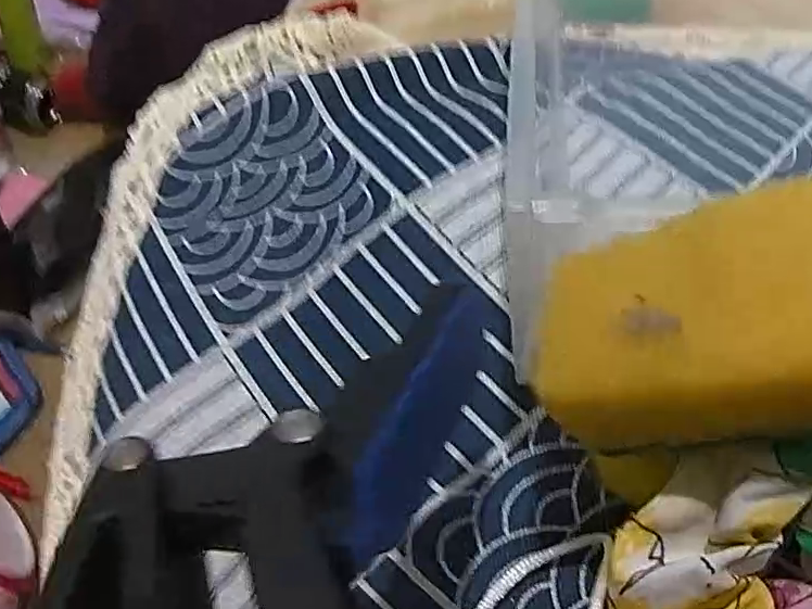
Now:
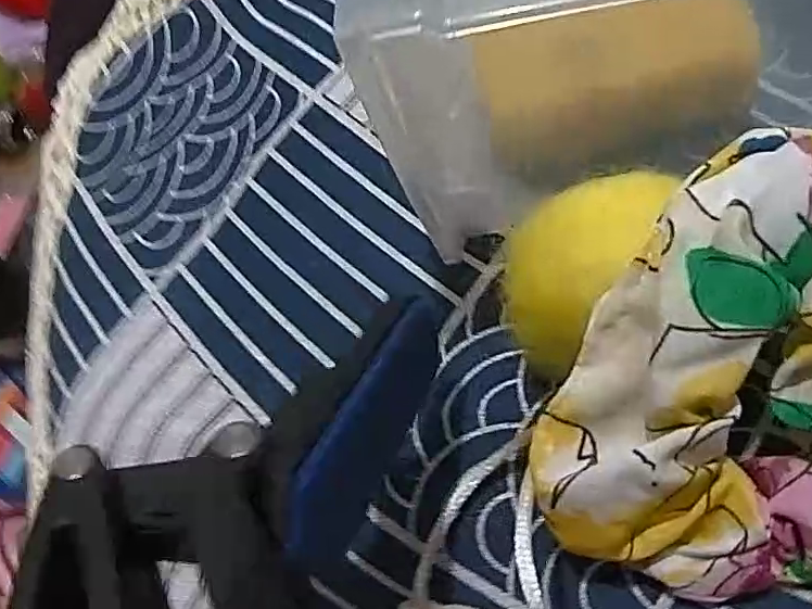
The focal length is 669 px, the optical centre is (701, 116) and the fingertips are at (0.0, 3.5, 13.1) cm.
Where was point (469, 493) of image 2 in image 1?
[517, 580]
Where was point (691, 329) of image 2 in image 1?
[769, 473]
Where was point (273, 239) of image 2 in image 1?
[354, 328]
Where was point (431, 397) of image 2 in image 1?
[489, 489]
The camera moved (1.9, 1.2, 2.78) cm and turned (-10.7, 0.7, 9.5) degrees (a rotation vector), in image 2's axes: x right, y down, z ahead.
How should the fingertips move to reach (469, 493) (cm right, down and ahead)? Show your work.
Match in image 1: (517, 580)
Lens distortion: too large to triangulate
Depth by eye: about 11.4 cm
Right of the camera: about -4.7 cm
Down from the camera: about 7.6 cm
Offset = (right, down, depth) - fingertips = (-4.7, 7.6, 11.4) - (0.0, 3.5, 13.1) = (-4.7, 4.1, -1.7) cm
Is that point where the fingertips would close? no
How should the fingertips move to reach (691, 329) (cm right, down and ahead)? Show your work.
Match in image 1: (769, 473)
Lens distortion: too large to triangulate
Depth by eye: about 9.3 cm
Right of the camera: about -0.1 cm
Down from the camera: about 3.1 cm
Offset = (right, down, depth) - fingertips = (-0.1, 3.1, 9.3) - (0.0, 3.5, 13.1) = (-0.1, -0.4, -3.8) cm
Is that point where the fingertips would close? maybe
